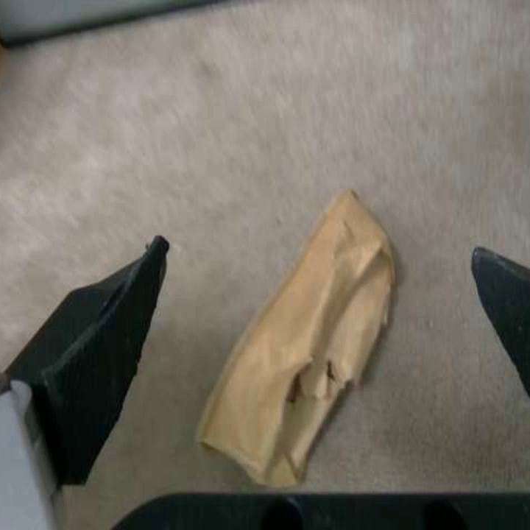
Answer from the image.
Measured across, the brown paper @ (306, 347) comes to 7.8 cm.
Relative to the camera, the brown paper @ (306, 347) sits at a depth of 24.0 cm.
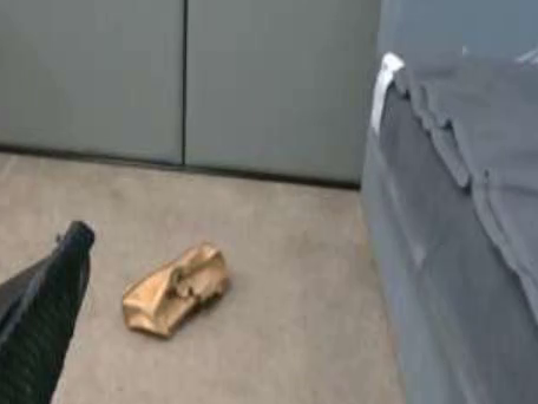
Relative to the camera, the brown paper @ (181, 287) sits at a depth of 87.0 cm.
